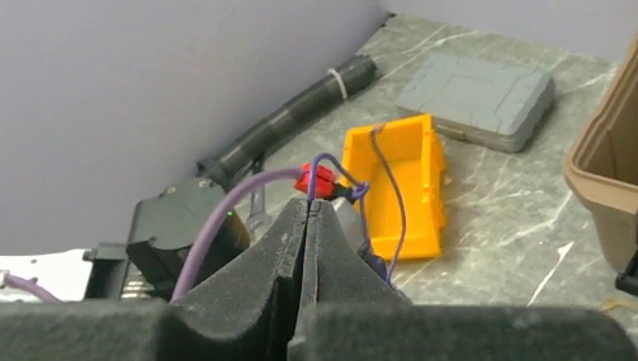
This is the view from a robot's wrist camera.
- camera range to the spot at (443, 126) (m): 0.757
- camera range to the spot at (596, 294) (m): 0.567
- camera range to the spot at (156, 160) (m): 0.886
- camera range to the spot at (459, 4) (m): 0.879
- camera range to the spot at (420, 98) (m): 0.783
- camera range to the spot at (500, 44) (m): 0.847
